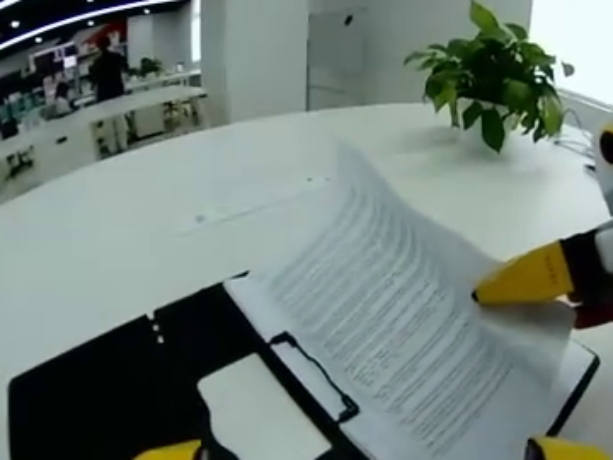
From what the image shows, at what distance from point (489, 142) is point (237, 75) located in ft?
7.802

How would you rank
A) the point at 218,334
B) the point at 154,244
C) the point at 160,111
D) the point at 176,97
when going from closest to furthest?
the point at 218,334 < the point at 154,244 < the point at 176,97 < the point at 160,111

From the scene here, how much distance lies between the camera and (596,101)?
5.254 feet

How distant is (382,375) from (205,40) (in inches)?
124.74

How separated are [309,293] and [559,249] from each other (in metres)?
0.230

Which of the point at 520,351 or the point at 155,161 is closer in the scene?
the point at 520,351

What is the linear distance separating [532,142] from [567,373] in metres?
0.995

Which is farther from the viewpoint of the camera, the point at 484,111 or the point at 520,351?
the point at 484,111

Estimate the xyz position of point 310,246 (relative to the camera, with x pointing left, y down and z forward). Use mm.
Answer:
(-5, 18, 404)

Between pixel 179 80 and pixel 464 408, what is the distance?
5606 millimetres

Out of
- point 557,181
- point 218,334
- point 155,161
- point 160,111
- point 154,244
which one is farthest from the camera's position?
point 160,111

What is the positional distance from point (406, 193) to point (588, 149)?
0.997 m

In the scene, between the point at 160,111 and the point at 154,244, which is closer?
the point at 154,244

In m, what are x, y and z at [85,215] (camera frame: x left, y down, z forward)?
(0.408, -0.041, 0.571)

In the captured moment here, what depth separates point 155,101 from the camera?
212.5cm

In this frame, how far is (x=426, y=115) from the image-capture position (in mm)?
1212

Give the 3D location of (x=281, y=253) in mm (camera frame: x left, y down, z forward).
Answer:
(29, 26, 413)

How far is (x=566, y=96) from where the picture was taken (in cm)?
175.4

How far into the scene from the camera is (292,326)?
0.297 meters

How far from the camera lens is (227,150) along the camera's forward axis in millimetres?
813

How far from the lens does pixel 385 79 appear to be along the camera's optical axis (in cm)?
292.7

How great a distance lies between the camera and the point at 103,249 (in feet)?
1.497

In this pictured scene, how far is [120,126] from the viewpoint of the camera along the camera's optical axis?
4.031 meters
